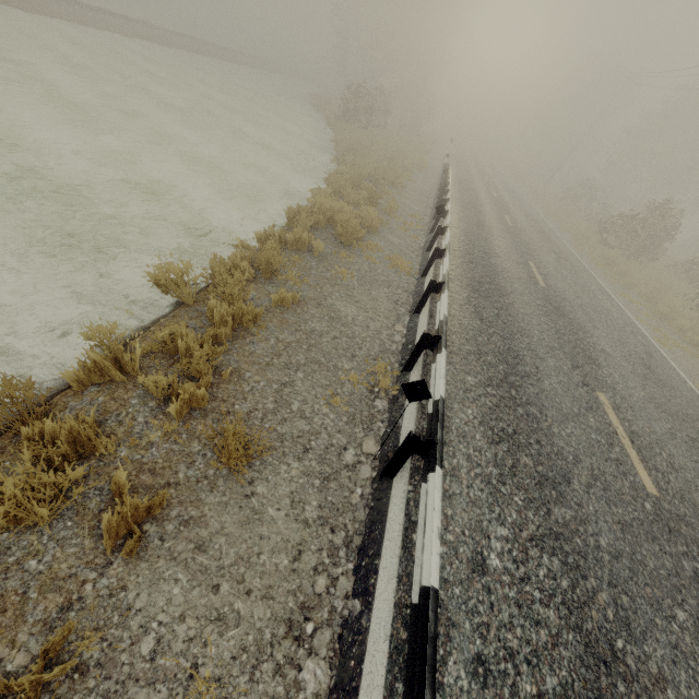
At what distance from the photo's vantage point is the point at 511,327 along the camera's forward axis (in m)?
7.80

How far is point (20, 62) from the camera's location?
14555 millimetres

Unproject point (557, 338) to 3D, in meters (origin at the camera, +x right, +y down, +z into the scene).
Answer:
(4.83, -0.27, 8.11)

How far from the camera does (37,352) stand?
4.41 m

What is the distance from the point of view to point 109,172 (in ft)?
30.5

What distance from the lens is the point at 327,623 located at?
2.81 m

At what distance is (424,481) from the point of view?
3.38 meters

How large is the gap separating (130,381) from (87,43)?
30.6 meters

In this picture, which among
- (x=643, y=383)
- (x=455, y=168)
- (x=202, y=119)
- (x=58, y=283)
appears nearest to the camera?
(x=58, y=283)

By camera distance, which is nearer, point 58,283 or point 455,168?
point 58,283

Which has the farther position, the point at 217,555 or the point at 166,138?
the point at 166,138

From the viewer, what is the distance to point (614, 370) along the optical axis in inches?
305

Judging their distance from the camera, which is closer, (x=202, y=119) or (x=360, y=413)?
(x=360, y=413)

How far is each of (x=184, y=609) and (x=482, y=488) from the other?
318cm

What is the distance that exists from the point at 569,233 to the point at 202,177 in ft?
73.2

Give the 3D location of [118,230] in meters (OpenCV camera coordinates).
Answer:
(-4.76, -2.44, 7.20)

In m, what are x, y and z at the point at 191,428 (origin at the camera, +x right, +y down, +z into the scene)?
(-1.69, 0.85, 3.75)

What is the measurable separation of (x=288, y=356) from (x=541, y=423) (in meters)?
3.99

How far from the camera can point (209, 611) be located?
2652mm

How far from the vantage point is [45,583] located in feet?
8.14

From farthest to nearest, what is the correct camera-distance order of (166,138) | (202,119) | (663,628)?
(202,119)
(166,138)
(663,628)
